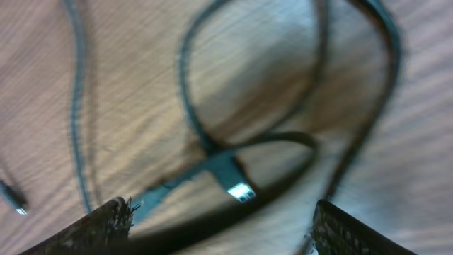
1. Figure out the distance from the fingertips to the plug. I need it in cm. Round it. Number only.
5
